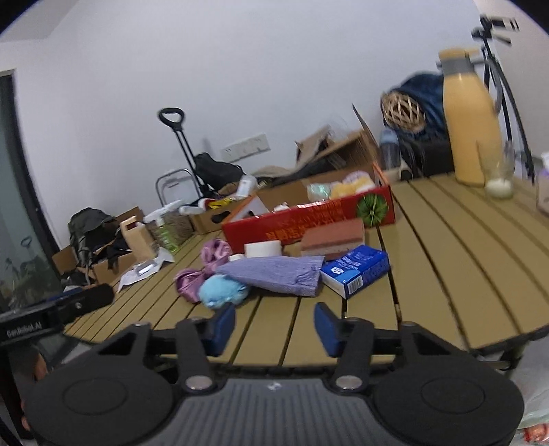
In real life, the tissue pack near x=357, y=271 is about 3.3 inches long.
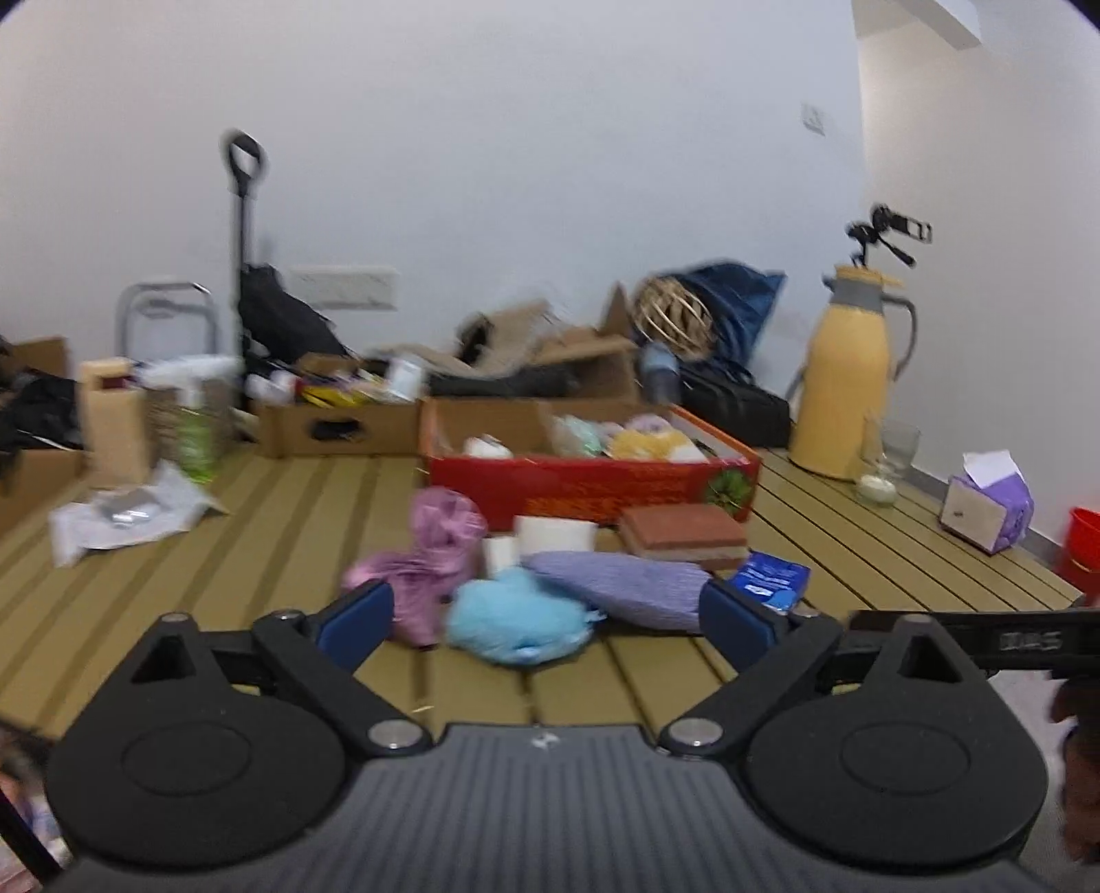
In real life, the light blue plush toy near x=513, y=619 is about 3.3 inches long.
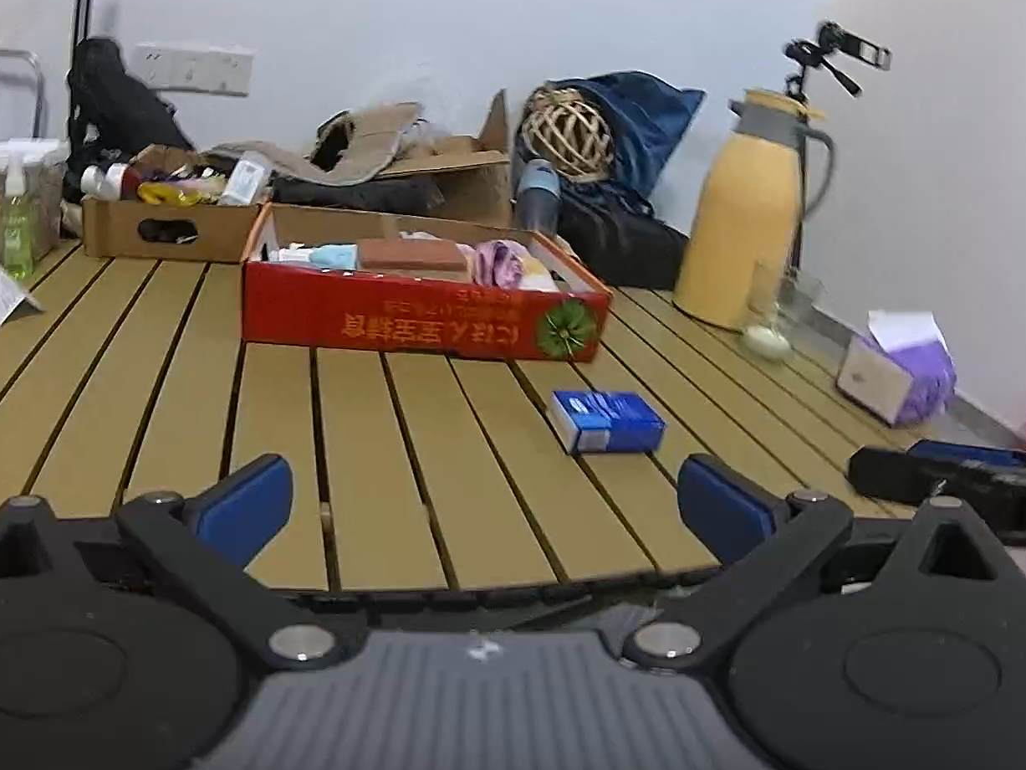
In real life, the blue packet near x=608, y=423 is about 3.3 inches long.
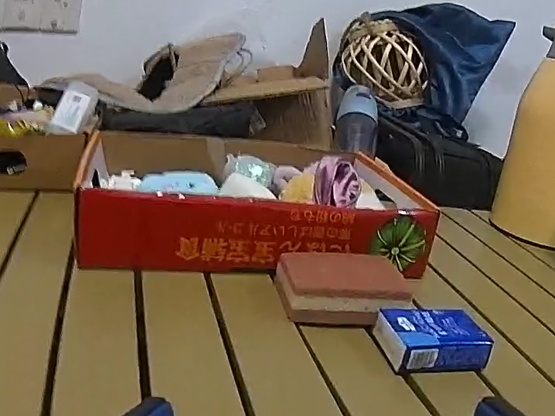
In real life, the blue tissue packet near x=434, y=340 is about 3.4 inches long.
